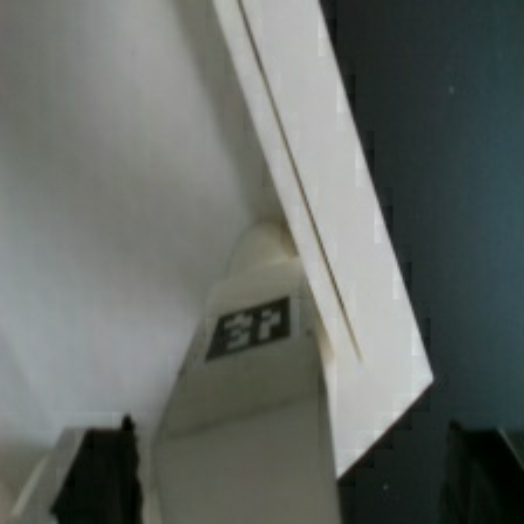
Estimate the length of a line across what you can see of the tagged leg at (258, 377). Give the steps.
Real size ≈ 4.0 cm
Opposite edges: (175, 385), (322, 372)
Apparent size = sqrt((322 - 175)^2 + (385 - 372)^2) = 148 px
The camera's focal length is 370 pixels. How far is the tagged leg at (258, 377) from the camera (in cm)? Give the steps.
Distance from the camera = focal length * real size / apparent size = 370 * 4.0 / 148 = 10.0 cm
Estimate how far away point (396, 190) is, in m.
0.156
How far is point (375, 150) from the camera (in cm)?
15.2
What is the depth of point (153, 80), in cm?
14.3
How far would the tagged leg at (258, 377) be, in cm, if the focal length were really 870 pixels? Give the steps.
Distance from the camera = focal length * real size / apparent size = 870 * 4.0 / 148 = 23.5 cm
